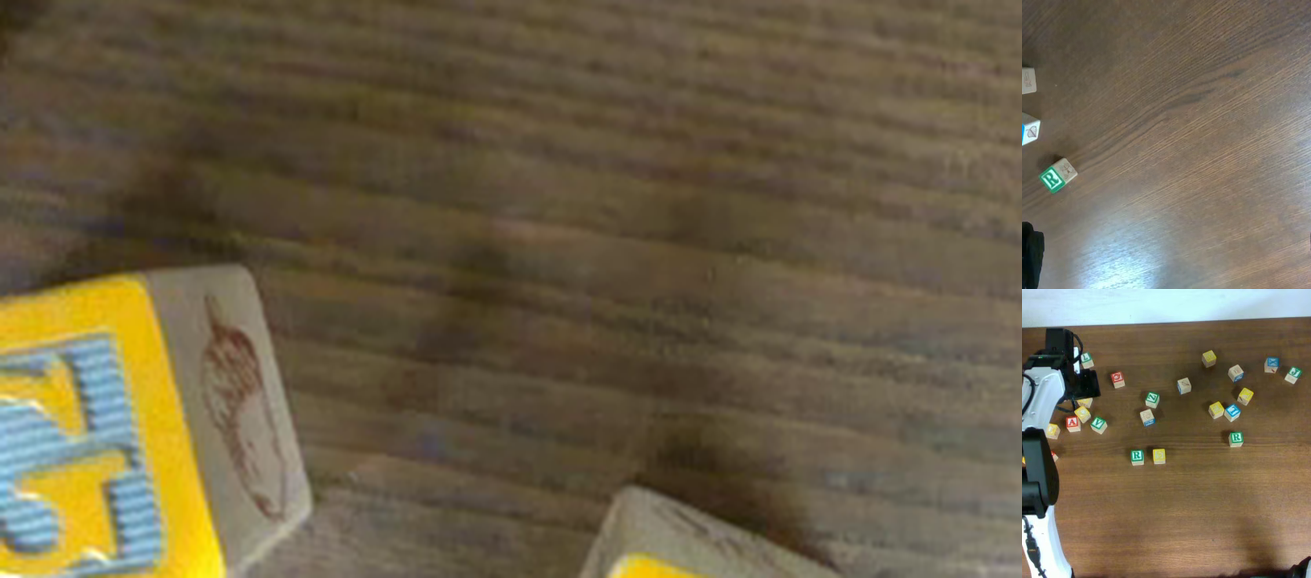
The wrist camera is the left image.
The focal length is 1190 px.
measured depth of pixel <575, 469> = 14.2 cm
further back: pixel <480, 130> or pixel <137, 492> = Pixel <480, 130>
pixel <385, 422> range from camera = 14.5 cm
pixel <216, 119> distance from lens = 14.6 cm
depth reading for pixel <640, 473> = 14.1 cm
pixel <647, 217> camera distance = 14.0 cm
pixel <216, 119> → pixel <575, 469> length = 5.8 cm
